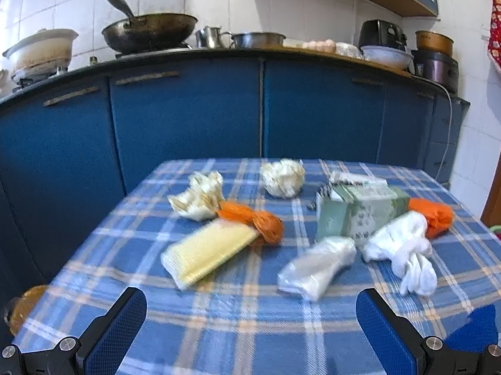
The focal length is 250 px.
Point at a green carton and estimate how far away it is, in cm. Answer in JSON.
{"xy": [360, 209], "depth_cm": 21.9}
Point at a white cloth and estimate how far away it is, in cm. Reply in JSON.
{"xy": [404, 252], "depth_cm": 17.9}
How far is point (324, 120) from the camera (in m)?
0.681
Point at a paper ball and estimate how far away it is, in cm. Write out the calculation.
Position in the image: (283, 178)
Edge pixels: (260, 178), (304, 178)
Apparent size = 304 - 260 = 44 px
Real size ~ 5.8 cm
Depth = focal length * real size / apparent size = 250 * 5.8 / 44 = 33.0 cm
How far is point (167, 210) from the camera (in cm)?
31.2
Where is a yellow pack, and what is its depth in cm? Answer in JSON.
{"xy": [208, 252], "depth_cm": 20.7}
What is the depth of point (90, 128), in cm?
46.8
